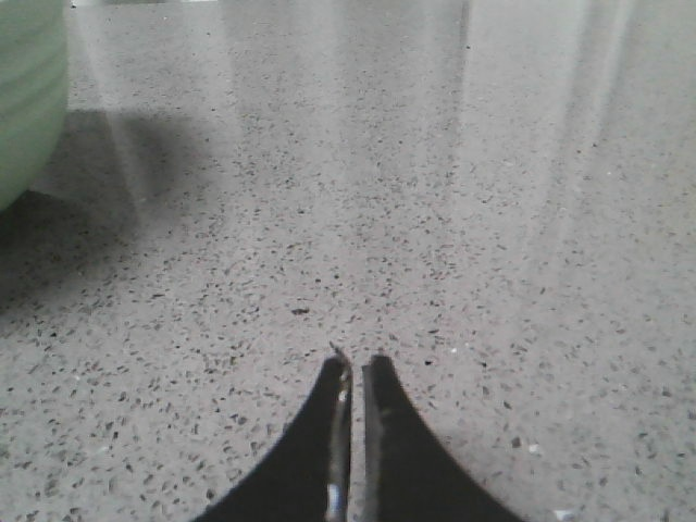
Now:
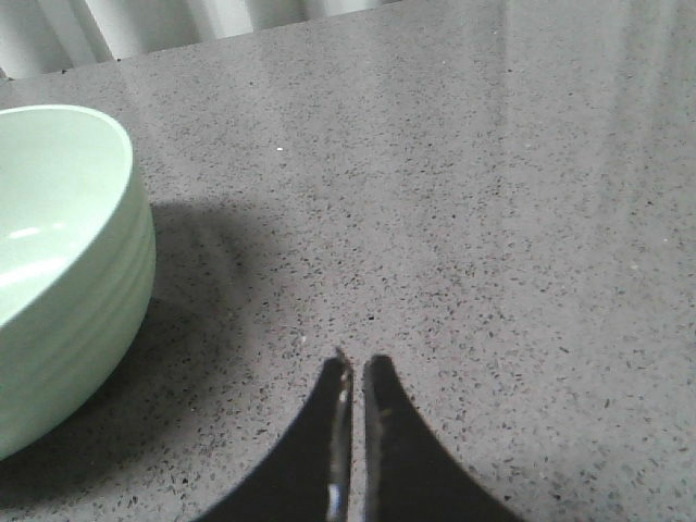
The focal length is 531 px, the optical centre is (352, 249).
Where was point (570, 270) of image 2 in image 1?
[513, 187]
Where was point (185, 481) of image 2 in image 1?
[54, 335]
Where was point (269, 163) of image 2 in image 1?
[214, 90]
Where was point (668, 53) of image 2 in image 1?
[617, 48]
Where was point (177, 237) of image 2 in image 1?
[99, 136]
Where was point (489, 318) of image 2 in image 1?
[427, 218]
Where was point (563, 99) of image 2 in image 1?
[517, 70]
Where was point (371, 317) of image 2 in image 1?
[301, 210]
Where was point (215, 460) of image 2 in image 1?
[96, 318]
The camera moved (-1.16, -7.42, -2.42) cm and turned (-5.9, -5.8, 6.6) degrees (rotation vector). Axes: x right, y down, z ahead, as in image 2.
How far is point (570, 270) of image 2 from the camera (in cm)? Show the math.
Same point in image 1: (513, 187)
Lens distortion: small
Without the rotation = (513, 187) rotated by (5.9, 5.8, -6.6) degrees = (566, 105)
Shift in y = 105 - 270 = -165 px
Pixels from centre = 105 - 249 = -144 px
Depth = (focal length * move down - pixels from centre * move ahead) / shift = (531 * (-7.42) - (-144) * (-2.42)) / (-165) = (-3940.02 - 348.48) / (-165) = -4288.5 / (-165) = 26.0 cm
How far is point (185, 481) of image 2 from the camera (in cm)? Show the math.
Same point in image 1: (54, 335)
Lens distortion: small
Without the rotation = (54, 335) rotated by (5.9, 5.8, -6.6) degrees = (132, 305)
Shift in y = 305 - 481 = -176 px
Pixels from centre = 305 - 249 = 56 px
Depth = (focal length * move down - pixels from centre * move ahead) / shift = (531 * (-7.42) - 56 * (-2.42)) / (-176) = (-3940.02 - (-135.52)) / (-176) = -3804.5 / (-176) = 21.6 cm
